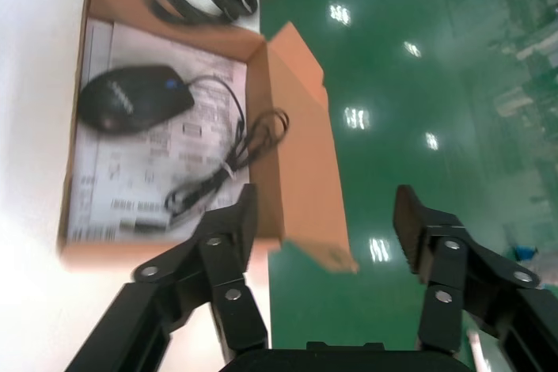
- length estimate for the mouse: 3.7 inches
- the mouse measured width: 2.2 inches
